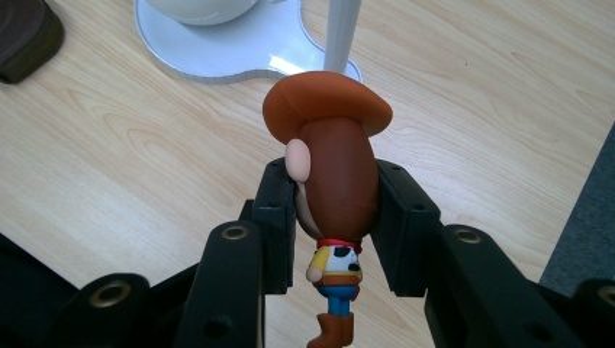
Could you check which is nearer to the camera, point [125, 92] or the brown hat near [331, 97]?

The brown hat near [331, 97] is closer to the camera.

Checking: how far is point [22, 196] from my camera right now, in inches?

It's roughly 11.4in from the lens.

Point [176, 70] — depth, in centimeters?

30.2cm.

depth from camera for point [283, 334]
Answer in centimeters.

The camera is 27.2cm from point [283, 334].

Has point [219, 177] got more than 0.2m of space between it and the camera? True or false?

true

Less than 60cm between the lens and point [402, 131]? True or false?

true

